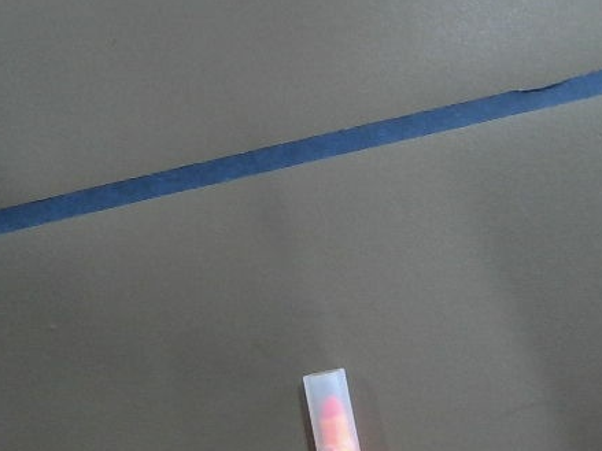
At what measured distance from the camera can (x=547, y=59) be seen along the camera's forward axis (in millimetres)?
258

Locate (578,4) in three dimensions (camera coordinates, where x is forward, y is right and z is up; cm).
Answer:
(26.2, 11.6, 9.3)

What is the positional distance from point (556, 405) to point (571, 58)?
0.138 metres

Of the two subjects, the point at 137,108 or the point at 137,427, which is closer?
the point at 137,427

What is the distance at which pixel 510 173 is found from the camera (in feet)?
0.826

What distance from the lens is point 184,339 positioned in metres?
0.247

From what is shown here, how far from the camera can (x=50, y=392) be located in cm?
24.6

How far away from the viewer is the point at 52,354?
0.816 ft

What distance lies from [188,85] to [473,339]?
0.500 feet

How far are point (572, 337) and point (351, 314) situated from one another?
0.083 m

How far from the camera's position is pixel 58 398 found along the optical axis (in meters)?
0.246

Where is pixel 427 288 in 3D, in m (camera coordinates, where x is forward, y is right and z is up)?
(0.246, 0.049, -0.024)

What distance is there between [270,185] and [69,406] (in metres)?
0.113

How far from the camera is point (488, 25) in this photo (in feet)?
0.860

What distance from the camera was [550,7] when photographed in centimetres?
26.2

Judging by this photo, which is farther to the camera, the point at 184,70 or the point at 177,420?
the point at 184,70

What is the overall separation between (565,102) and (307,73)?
10.6 centimetres

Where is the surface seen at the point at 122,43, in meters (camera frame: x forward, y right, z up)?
(0.268, -0.075, 0.077)

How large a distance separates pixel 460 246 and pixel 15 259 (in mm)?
175

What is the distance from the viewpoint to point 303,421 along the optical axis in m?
0.240
